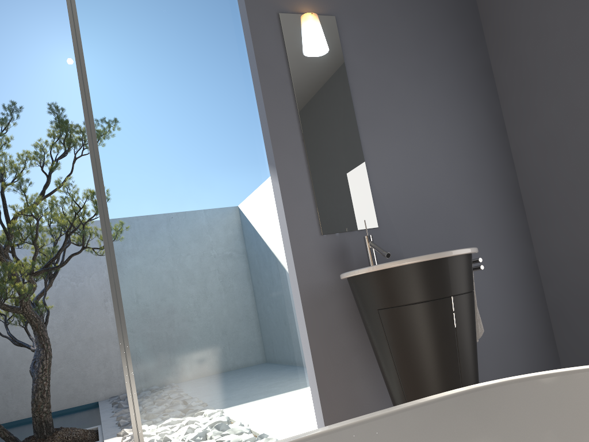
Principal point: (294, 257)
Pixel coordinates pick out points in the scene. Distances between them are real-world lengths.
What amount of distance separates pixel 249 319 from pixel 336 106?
129 cm

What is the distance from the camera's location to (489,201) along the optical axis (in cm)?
320

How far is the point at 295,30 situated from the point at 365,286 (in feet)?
5.11

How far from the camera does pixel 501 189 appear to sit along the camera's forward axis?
10.7 ft

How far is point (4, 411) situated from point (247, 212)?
6348 millimetres

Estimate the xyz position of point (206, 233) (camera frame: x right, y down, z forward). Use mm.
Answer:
(-454, -123, 2616)

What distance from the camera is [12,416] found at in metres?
7.19

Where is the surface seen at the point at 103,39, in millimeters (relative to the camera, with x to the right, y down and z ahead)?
(-968, -1102, 2574)

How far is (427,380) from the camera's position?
2.17 meters

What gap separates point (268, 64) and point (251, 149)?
1.55 ft

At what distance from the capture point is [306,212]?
272cm

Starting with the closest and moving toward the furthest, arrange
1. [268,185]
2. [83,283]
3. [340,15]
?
[268,185] < [340,15] < [83,283]

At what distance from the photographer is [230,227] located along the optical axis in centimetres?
267

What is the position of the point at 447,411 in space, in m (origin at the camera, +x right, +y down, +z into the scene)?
(0.30, 0.30, 1.01)

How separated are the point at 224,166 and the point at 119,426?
355cm

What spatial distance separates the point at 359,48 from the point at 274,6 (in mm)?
551

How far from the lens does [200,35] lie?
2.78 m

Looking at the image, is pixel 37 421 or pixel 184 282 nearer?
pixel 184 282

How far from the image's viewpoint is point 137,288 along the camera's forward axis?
2.45 m

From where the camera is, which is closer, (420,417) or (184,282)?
(420,417)

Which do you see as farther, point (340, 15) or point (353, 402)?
point (340, 15)

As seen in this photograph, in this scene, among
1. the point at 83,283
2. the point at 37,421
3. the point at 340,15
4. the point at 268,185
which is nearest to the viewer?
the point at 268,185

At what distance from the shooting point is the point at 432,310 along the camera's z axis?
214 cm
